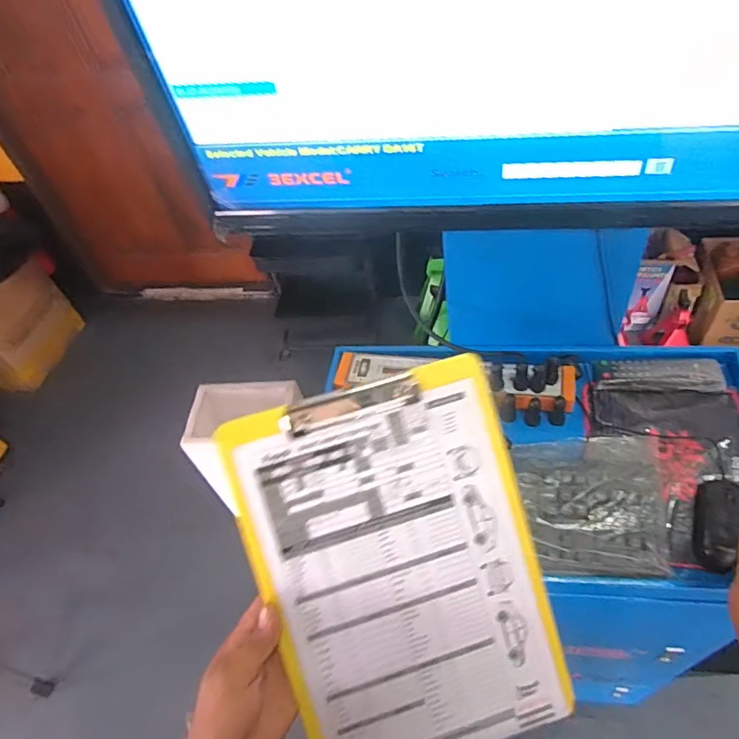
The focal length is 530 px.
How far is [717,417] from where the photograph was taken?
67.4 centimetres

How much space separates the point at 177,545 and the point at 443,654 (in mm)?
1531

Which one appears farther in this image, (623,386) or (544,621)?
(623,386)

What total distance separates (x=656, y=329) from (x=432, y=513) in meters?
1.77

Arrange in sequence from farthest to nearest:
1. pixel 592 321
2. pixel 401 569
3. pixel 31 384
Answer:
pixel 31 384
pixel 592 321
pixel 401 569

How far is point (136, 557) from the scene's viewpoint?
1.80 metres

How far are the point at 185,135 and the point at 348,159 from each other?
0.15 m

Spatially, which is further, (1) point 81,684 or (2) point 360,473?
(1) point 81,684

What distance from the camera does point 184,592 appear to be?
168.5cm

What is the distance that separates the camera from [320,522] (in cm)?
44.9

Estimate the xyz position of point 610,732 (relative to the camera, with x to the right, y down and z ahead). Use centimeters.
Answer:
(60.8, 91.7, 120.6)

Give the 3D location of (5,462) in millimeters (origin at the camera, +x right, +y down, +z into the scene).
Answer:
(-1325, 354, 2100)

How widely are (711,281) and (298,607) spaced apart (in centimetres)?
193.6

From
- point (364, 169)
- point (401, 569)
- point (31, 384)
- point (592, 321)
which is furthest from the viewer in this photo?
point (31, 384)

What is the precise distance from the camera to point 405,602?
1.462ft

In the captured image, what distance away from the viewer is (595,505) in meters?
0.63

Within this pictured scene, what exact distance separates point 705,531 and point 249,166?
66.0cm

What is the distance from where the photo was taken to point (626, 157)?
460mm

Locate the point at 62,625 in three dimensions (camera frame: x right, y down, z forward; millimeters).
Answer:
(-940, 799, 1712)

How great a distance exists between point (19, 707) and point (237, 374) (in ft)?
4.07

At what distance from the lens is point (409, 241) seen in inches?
56.30

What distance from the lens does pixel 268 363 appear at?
2262mm

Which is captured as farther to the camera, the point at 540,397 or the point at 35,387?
the point at 35,387
